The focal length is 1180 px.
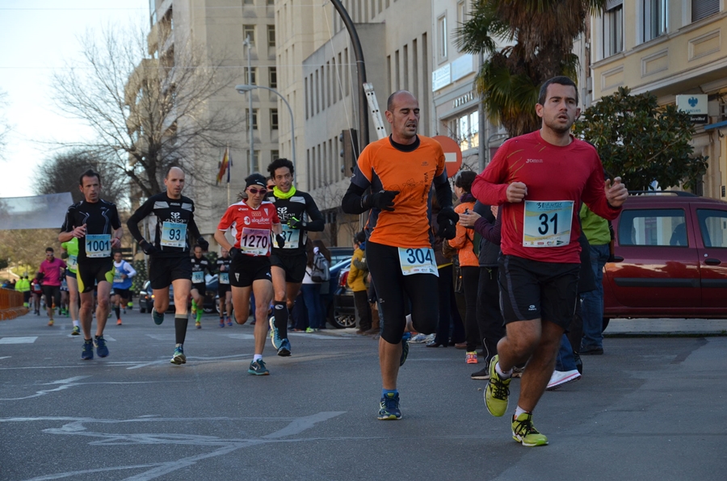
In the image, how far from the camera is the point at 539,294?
6.45 meters

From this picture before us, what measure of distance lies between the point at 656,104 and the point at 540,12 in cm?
287

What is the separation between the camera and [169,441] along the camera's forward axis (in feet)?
22.7

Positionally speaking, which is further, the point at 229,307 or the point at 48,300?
the point at 48,300

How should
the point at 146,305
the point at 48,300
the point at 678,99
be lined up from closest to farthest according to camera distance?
1. the point at 678,99
2. the point at 48,300
3. the point at 146,305

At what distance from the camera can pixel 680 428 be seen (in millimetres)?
6875

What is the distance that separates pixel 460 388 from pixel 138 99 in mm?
47132

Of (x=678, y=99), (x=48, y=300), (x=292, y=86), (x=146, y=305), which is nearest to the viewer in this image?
(x=678, y=99)

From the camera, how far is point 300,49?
71125mm

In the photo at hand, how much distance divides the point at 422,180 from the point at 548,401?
1.94 metres

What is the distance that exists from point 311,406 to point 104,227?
19.8 ft

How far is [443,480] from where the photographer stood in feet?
18.2

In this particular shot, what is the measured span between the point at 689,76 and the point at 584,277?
1612cm

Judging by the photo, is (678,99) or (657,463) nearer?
(657,463)

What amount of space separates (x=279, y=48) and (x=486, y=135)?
3958cm

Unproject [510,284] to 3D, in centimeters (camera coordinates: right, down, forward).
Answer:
(80, 24, 645)

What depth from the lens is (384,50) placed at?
2094 inches

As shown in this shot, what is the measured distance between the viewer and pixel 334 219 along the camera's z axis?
5541 cm

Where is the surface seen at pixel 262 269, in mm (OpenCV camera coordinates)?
(-995, 292, 11711)

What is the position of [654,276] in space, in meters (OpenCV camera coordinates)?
(3.62, 0.45, 14.71)

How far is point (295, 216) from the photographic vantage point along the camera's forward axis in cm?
1243

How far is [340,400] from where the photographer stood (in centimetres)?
884

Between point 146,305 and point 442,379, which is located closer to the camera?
point 442,379
